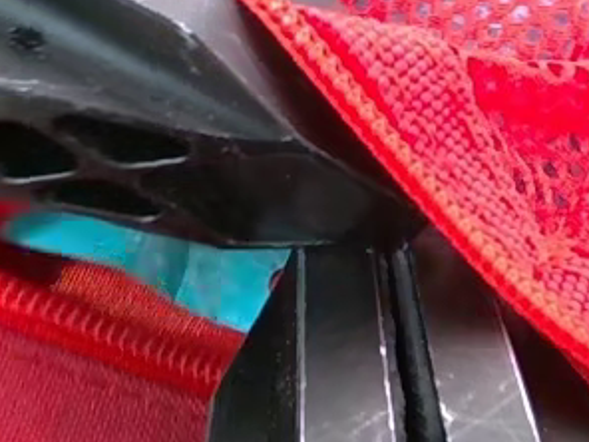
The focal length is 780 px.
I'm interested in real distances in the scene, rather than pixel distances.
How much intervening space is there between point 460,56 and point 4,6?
0.047 metres

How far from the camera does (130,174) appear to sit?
0.226 ft

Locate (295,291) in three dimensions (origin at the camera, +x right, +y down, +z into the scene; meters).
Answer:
(0.000, 0.006, 0.070)

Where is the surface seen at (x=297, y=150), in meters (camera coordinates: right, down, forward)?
(0.000, -0.006, 0.068)

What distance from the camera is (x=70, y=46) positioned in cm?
6.5

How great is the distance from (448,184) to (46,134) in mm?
36

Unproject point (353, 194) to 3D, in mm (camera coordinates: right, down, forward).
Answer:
(5, -3, 70)

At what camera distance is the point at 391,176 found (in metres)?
0.069

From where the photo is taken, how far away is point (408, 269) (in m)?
0.072

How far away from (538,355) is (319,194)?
2.4 cm

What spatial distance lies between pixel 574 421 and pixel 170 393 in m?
0.048

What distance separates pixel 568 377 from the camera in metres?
0.066

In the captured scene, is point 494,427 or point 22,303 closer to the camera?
point 494,427

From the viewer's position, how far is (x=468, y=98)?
0.083 m

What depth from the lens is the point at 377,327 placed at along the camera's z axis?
0.067 metres

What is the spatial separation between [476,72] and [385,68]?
0.065ft

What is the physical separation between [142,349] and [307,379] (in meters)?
0.035

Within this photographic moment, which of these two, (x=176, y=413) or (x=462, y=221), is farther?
(x=176, y=413)

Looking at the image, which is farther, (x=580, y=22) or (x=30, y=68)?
(x=580, y=22)

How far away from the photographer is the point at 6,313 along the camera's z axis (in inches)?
3.76

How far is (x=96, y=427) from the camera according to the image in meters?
0.093
